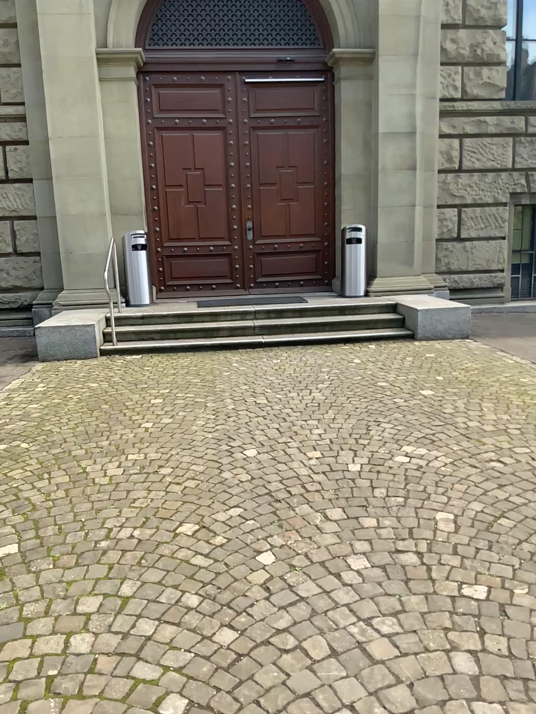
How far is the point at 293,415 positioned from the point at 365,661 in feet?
8.80

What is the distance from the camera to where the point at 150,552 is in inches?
108

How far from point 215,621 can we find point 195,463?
1.56 metres

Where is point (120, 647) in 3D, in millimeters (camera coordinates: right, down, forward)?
(-524, 1064, 2121)

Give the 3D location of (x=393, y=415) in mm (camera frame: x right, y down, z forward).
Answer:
(979, 514, 4590)

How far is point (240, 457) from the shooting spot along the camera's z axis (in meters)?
3.83

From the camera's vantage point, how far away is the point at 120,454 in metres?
3.92

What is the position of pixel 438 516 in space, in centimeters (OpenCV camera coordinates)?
(87, 85, 301)

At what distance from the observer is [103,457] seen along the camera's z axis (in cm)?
388

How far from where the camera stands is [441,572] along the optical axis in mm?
2535

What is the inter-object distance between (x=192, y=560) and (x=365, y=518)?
0.90 metres

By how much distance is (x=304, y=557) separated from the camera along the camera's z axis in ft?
8.75

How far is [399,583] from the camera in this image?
8.10 feet

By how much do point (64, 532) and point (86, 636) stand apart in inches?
32.6

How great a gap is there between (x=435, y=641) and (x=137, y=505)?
1707 millimetres

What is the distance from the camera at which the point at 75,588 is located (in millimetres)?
2477

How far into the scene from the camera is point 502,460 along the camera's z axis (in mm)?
3736

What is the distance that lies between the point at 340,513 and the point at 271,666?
3.70 ft
